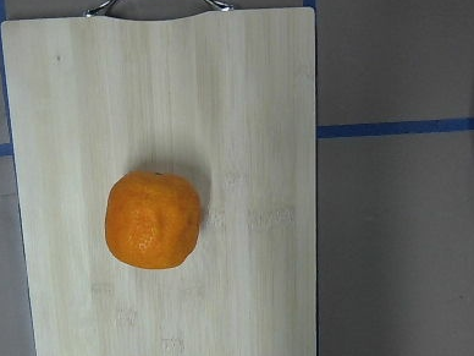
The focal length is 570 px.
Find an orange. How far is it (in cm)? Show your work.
Position in the image: (152, 218)
Endpoints: (152, 173), (152, 268)
Size in pixels = 268 − 173 = 95 px
Physical size ≈ 7.0 cm
Depth = focal length × physical size ÷ size in pixels = 570 × 7.0 ÷ 95 = 42.0 cm
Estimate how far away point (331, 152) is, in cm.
45.6
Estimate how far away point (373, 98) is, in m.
0.447
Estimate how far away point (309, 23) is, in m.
0.430
